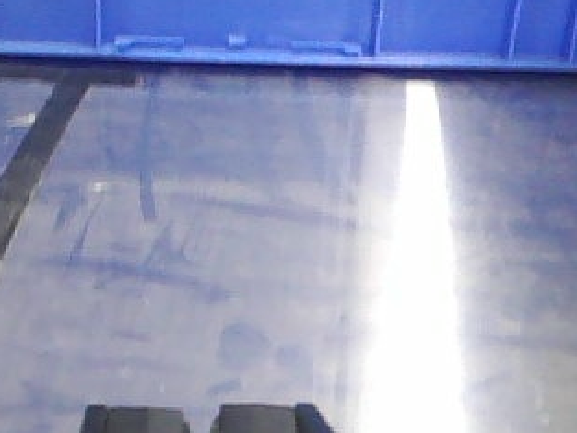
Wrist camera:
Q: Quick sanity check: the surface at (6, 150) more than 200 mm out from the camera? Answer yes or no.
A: yes
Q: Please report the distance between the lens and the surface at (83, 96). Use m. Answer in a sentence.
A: The range from the camera to the surface at (83, 96) is 0.425 m.
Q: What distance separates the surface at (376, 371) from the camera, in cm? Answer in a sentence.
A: In camera coordinates, the surface at (376, 371) has a depth of 26.7 cm.
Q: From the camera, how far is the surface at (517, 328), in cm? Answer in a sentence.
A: The estimated depth of the surface at (517, 328) from the camera is 29.1 cm.
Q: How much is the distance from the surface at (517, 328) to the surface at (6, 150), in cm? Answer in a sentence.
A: The direct distance between the surface at (517, 328) and the surface at (6, 150) works out to 21.7 cm.
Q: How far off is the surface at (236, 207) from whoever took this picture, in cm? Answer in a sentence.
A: From the viewpoint of this photo, the surface at (236, 207) is 34.2 cm away.
